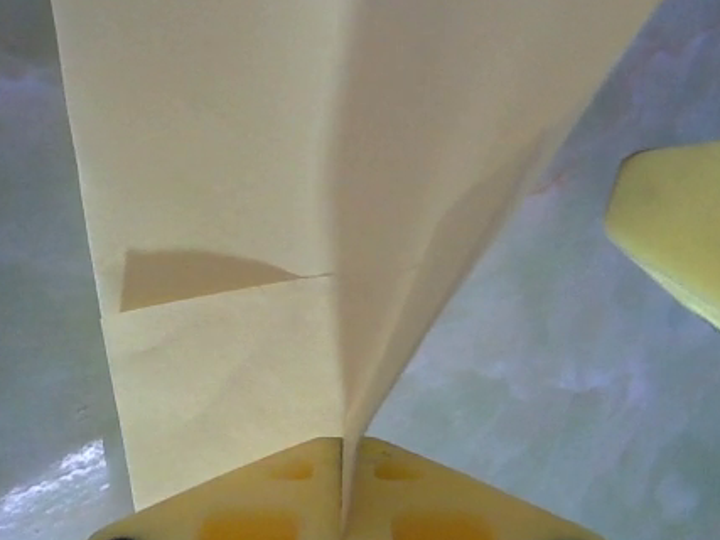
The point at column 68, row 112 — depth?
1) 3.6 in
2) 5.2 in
1

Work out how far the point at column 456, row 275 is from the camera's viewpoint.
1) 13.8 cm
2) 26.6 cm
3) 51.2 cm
1

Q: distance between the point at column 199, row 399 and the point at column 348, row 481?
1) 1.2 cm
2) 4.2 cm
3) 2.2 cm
2

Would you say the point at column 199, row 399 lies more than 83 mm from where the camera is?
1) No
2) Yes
2

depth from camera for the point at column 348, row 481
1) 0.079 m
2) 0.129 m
1

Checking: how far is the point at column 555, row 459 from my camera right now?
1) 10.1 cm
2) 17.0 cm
2

